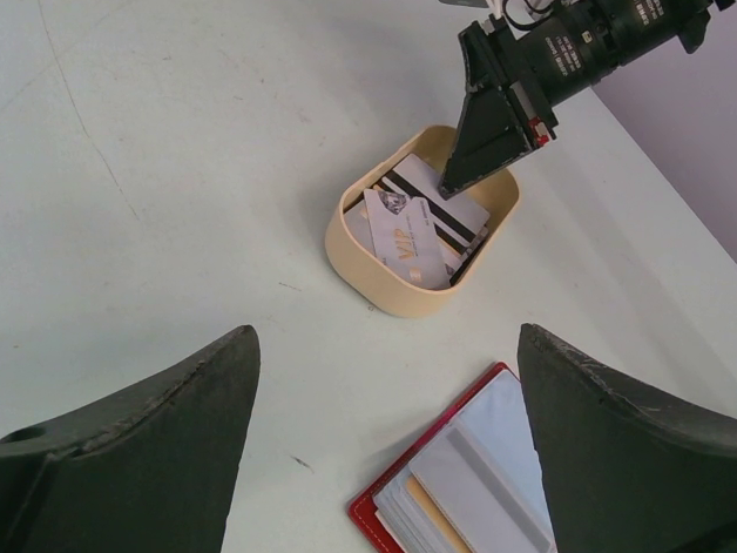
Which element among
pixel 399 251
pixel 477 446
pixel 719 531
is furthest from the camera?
pixel 399 251

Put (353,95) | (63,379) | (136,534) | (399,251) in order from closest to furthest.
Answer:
(136,534) < (63,379) < (399,251) < (353,95)

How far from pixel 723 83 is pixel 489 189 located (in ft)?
1.460

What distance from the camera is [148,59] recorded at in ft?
1.326

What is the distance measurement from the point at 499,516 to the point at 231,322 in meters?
0.191

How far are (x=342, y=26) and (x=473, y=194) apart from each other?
0.255 metres

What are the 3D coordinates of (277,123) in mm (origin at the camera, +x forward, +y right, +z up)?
(420, -74, 126)

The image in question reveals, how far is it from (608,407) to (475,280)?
32.4 cm

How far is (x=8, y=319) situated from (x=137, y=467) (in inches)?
9.17

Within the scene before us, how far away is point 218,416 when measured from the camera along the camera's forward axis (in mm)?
116

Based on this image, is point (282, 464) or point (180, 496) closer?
point (180, 496)

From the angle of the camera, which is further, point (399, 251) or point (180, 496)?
point (399, 251)

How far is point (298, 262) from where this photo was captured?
0.350 meters

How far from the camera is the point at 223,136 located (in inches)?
15.31

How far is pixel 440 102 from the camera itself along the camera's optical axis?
21.23 inches

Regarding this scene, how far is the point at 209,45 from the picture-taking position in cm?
44.4

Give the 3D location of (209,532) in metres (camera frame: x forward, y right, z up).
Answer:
(0.110, -0.034, -0.055)

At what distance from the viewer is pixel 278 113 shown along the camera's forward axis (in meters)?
0.428

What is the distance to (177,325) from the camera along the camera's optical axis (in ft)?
0.962

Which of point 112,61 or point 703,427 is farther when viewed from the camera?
point 112,61

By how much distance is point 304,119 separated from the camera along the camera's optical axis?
43.7 centimetres

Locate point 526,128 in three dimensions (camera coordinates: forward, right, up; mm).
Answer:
(352, 112, 105)

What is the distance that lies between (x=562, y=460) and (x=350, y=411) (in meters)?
0.204
